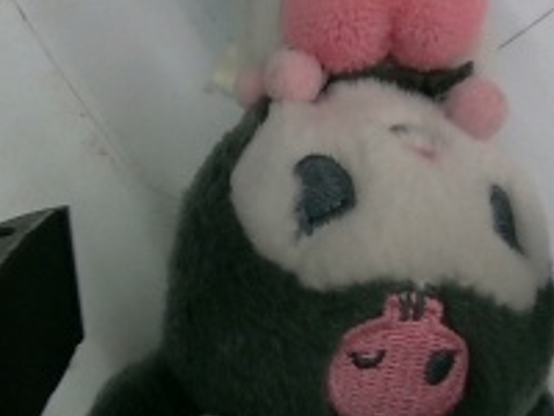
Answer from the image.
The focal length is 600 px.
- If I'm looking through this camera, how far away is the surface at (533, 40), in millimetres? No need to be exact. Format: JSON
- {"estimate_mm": 137}
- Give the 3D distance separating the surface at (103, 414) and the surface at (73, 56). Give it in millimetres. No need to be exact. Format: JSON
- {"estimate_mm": 85}
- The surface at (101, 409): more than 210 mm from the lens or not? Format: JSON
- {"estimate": false}
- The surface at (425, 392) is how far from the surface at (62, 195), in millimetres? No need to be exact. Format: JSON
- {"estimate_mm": 91}
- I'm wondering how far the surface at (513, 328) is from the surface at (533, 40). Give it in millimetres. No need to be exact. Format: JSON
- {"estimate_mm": 85}
